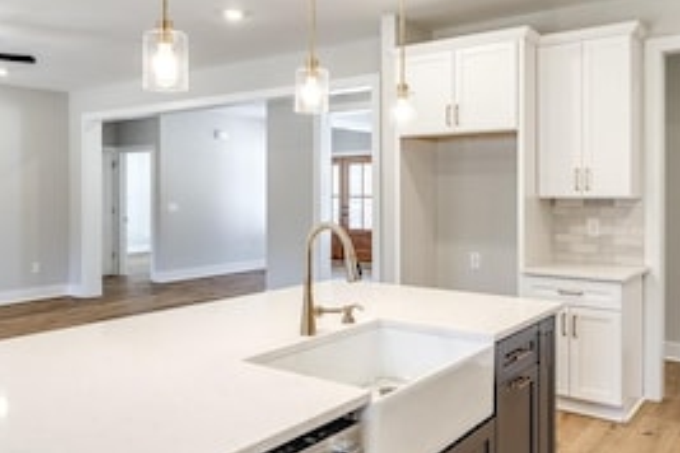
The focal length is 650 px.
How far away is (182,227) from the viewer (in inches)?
388

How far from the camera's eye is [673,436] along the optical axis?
3600 mm

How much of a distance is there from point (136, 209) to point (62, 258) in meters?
5.04

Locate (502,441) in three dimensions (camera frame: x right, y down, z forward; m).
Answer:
(0.59, 0.78, 2.39)

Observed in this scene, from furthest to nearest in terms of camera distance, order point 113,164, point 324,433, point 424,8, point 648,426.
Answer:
point 113,164, point 424,8, point 648,426, point 324,433

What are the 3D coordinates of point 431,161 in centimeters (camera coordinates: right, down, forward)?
(70, -51, 494)

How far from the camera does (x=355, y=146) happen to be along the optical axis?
12.0m

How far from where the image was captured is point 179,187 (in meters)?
9.77

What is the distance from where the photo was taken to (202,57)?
20.2 feet

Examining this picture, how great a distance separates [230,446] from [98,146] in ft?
25.5

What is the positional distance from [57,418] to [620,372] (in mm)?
3218

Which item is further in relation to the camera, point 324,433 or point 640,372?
point 640,372

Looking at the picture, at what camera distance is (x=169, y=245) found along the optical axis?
9.69m

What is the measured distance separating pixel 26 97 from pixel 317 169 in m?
3.92

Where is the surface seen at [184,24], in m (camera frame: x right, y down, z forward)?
(-1.19, -1.56, 4.91)

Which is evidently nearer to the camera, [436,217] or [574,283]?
[574,283]

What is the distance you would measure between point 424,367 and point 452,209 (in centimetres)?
261

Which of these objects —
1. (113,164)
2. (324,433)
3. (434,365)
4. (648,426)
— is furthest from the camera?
(113,164)

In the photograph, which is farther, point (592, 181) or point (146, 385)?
point (592, 181)

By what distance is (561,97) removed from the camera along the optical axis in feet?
13.4

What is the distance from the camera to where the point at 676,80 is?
4924mm

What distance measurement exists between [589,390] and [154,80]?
3084mm

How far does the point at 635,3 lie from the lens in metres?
4.11
